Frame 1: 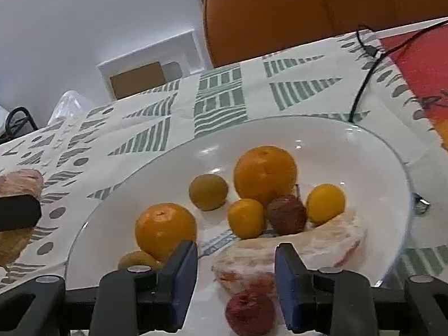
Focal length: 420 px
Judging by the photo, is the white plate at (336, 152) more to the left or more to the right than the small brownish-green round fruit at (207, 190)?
right

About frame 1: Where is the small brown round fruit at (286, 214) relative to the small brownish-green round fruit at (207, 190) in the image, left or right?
right

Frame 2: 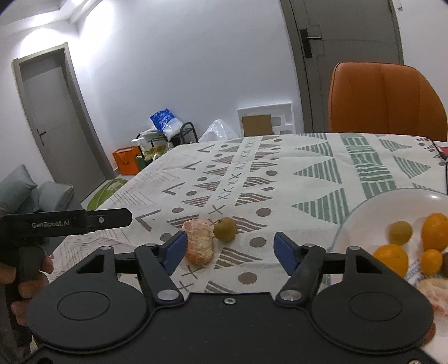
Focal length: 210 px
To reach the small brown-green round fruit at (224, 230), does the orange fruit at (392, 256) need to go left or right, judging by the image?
left

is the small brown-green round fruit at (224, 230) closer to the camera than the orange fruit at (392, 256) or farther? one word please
farther

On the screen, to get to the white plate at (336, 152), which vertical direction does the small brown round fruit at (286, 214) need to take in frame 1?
up

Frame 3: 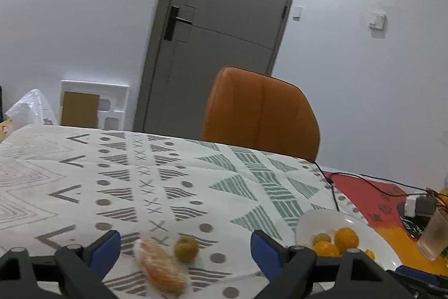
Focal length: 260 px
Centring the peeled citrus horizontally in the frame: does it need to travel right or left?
left

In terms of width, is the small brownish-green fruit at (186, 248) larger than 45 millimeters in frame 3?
No

